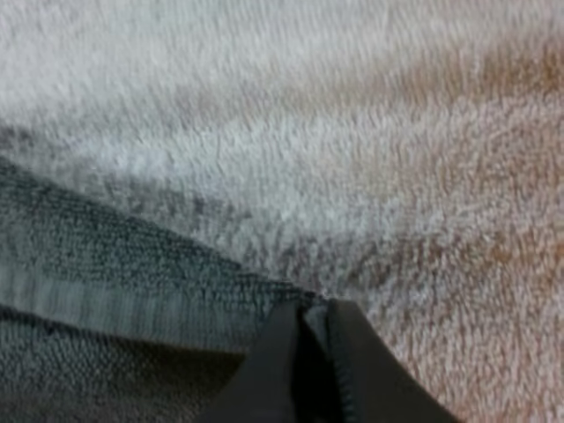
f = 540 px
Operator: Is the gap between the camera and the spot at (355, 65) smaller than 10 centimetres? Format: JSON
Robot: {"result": false}
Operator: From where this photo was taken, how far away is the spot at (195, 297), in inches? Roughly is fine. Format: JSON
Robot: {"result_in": 6}
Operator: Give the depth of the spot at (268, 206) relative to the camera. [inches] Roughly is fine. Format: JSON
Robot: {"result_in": 6}
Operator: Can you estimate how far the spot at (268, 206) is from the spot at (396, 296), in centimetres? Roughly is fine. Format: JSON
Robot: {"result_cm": 5}
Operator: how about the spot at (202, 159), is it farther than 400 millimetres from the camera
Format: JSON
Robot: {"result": false}
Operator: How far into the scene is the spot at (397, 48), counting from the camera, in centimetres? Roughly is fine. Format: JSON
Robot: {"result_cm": 16}
